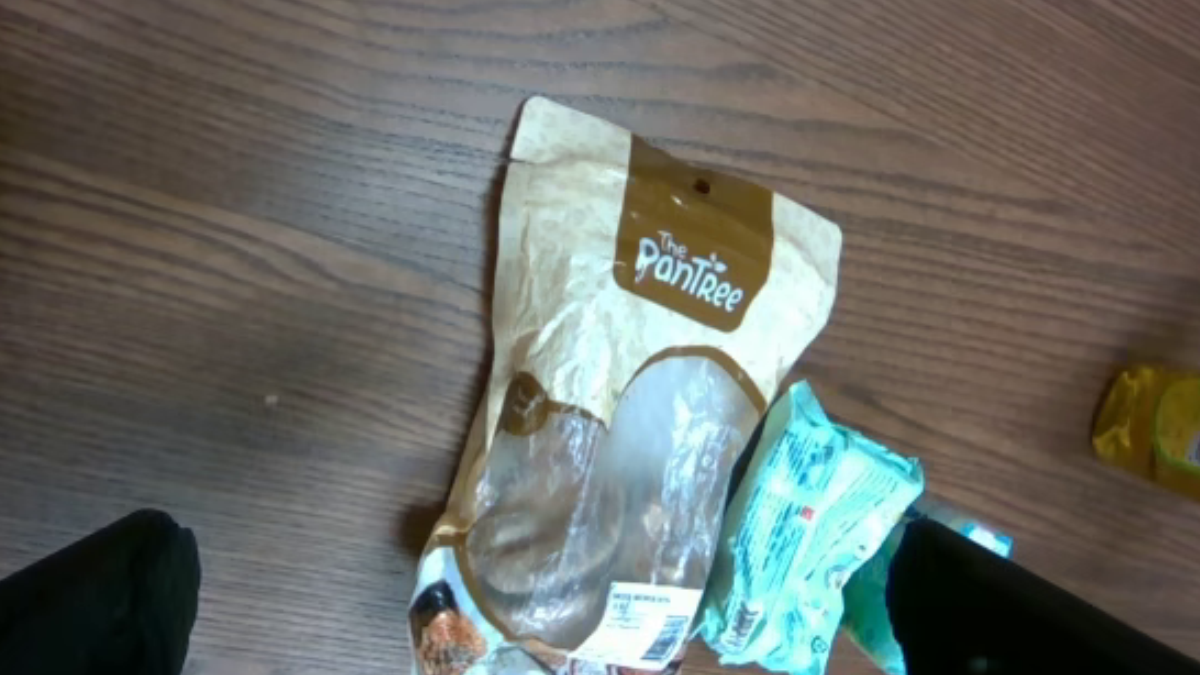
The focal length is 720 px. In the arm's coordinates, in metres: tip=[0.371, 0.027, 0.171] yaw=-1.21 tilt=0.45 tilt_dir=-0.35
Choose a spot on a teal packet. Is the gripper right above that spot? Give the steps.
Teal packet: at (825, 495)
Going straight down, the gripper lands at: (384, 333)
Error right in the image ≈ 0.176 m
Error up in the image ≈ -0.071 m
Image right, in the arm's axes = (cos(yaw), sin(yaw)) = (cos(-1.21), sin(-1.21)) = (0.353, -0.936)
Image up, in the arm's axes = (-sin(yaw), cos(yaw)) = (0.936, 0.353)
Move = error right · image right + error up · image up = 0.176 · (0.353, -0.936) + (-0.071) · (0.936, 0.353) = (-0.004, -0.190) m
Goal = tip + move = (0.371, 0.027) + (-0.004, -0.190) = (0.367, -0.163) m
Length of the move = √((-0.004)² + (-0.190)²) = 0.190 m
Lined up (within 0.02 m)? 0.190 ≥ 0.02, so no
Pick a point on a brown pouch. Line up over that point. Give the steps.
Brown pouch: at (664, 264)
Going straight down, the gripper lands at: (384, 333)
Error right in the image ≈ 0.098 m
Error up in the image ≈ 0.026 m
Image right, in the arm's axes = (cos(yaw), sin(yaw)) = (cos(-1.21), sin(-1.21)) = (0.353, -0.936)
Image up, in the arm's axes = (-sin(yaw), cos(yaw)) = (0.936, 0.353)
Move = error right · image right + error up · image up = 0.098 · (0.353, -0.936) + 0.026 · (0.936, 0.353) = (0.059, -0.083) m
Goal = tip + move = (0.371, 0.027) + (0.059, -0.083) = (0.430, -0.056) m
Length of the move = √(0.059² + (-0.083)²) = 0.102 m
Lined up before the move (within 0.02 m)? 0.102 ≥ 0.02, so no
